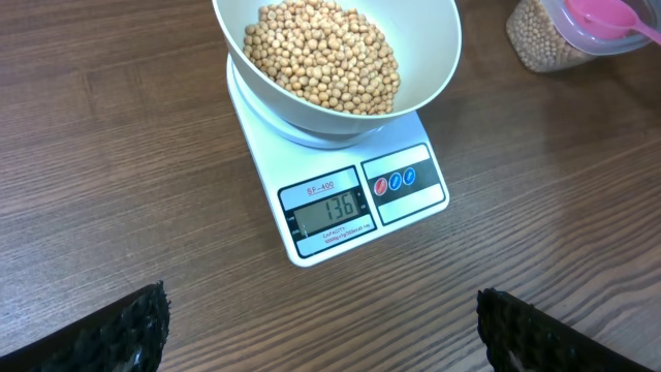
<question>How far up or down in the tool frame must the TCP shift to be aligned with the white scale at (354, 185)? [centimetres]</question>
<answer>4.6 centimetres down</answer>
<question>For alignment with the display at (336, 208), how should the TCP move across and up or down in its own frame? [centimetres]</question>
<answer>0.4 centimetres right and 5.9 centimetres down</answer>
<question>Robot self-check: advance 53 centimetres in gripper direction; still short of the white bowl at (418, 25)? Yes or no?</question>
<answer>no</answer>
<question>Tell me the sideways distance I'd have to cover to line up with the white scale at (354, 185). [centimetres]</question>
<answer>1.9 centimetres right</answer>
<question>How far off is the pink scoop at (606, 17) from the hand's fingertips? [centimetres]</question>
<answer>approx. 43.6 centimetres</answer>
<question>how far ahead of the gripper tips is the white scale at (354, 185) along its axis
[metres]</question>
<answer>approx. 0.173 metres</answer>
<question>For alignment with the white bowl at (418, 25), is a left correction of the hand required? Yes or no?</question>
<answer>no</answer>
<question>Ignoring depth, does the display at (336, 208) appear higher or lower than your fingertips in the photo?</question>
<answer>higher</answer>
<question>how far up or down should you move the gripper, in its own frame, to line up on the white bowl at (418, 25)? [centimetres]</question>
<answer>7.1 centimetres up</answer>
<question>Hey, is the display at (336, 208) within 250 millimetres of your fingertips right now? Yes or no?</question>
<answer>yes</answer>
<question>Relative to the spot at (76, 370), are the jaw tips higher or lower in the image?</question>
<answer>higher</answer>
